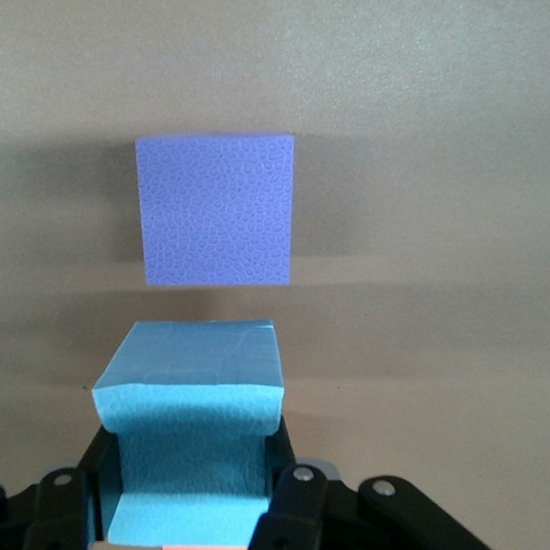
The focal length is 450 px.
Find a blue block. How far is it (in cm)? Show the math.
Position in the image: (189, 392)
Edges: (117, 433), (272, 433)
Size in the image = 272 - 117 = 155 px
Actual size ≈ 4.9 cm
Depth = focal length × actual size / size in the image = 450 × 4.9 / 155 = 14.2 cm
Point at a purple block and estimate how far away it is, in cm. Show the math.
Position in the image: (214, 191)
Edges: (141, 209), (291, 209)
Size in the image = 291 - 141 = 150 px
Actual size ≈ 5.9 cm
Depth = focal length × actual size / size in the image = 450 × 5.9 / 150 = 17.7 cm
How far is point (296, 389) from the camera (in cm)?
27.0
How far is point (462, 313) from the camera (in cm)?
24.7
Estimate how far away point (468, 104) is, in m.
0.21
